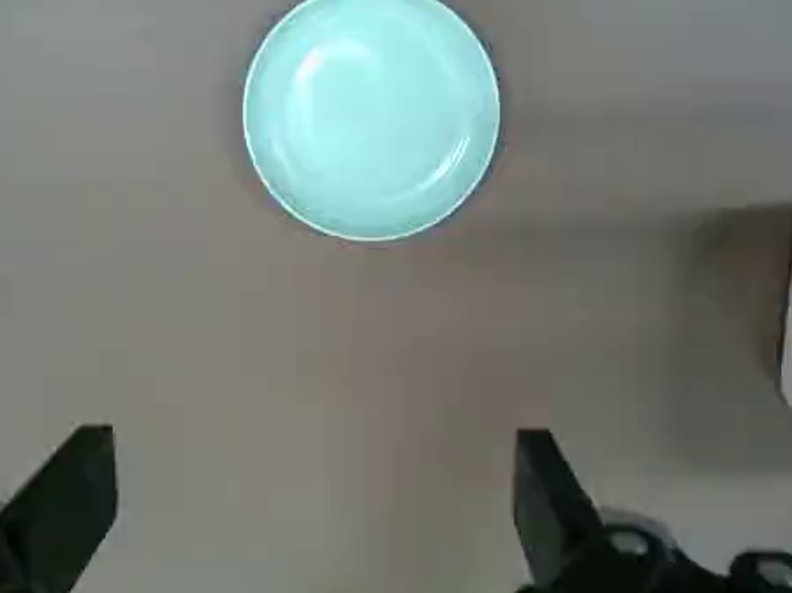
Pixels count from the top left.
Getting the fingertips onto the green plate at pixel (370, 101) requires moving 1.4 cm right, 9.3 cm up and 40.4 cm forward.
